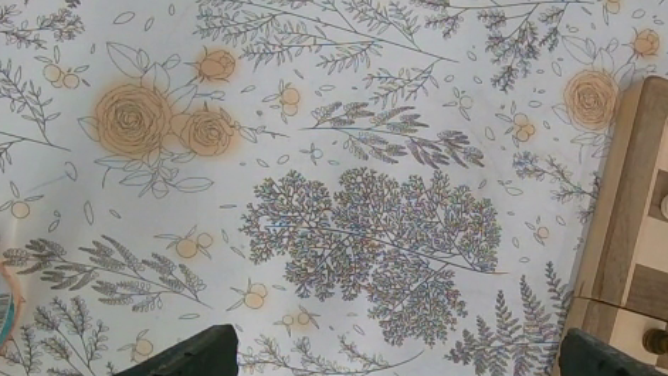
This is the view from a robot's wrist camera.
Prompt: Which image half, right or left, should the arm drop a lid in so it shares a side with the dark brown pawn near (660,342)?
Response: right

Prompt: Would pulling the dark brown pawn near (660,342) to the right bring it closer to the centre of the photo?
Response: no

